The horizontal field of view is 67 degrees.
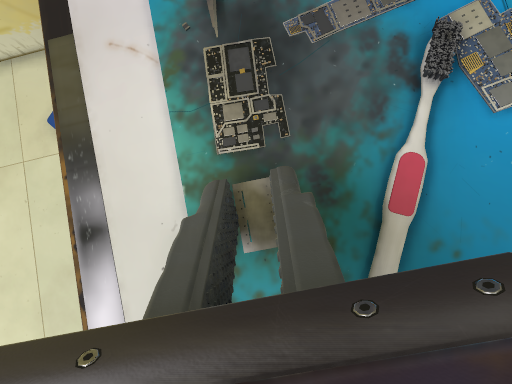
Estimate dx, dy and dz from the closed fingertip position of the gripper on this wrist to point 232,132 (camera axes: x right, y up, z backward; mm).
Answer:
(-12, 36, -31)

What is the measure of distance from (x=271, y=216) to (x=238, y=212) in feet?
0.054

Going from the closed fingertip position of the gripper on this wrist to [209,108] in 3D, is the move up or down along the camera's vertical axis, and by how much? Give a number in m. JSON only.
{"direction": "up", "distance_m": 0.050}

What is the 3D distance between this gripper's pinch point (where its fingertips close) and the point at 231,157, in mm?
41

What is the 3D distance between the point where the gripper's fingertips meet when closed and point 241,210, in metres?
0.010

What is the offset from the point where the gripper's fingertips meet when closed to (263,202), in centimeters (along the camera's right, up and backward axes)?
(0.5, -0.3, -0.4)

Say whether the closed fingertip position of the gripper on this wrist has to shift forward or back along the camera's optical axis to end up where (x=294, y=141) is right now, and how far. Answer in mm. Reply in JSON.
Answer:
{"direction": "forward", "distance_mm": 29}

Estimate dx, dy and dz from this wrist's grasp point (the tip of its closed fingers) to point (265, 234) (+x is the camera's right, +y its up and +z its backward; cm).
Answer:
(0.6, -1.9, -0.2)

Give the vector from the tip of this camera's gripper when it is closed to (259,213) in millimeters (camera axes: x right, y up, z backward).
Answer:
(3, -8, -3)

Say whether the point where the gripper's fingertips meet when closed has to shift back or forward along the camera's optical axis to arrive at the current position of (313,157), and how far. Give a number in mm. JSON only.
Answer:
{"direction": "forward", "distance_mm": 27}

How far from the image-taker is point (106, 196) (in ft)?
0.741

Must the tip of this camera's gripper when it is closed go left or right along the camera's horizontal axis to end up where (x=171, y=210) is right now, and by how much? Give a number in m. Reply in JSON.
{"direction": "left", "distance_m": 0.047}

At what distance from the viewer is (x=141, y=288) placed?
0.217 m

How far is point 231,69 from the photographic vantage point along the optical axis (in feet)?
0.729

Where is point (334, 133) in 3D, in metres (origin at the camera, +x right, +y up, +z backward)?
(0.043, 0.032, -0.213)

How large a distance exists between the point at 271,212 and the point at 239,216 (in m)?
0.016

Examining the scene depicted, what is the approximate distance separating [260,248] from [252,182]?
3.3 centimetres

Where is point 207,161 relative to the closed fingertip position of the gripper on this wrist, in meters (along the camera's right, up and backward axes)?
(-0.026, 0.019, -0.033)

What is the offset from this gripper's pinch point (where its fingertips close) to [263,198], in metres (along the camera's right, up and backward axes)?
(0.005, -0.001, -0.004)

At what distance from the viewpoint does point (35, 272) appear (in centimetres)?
102.2
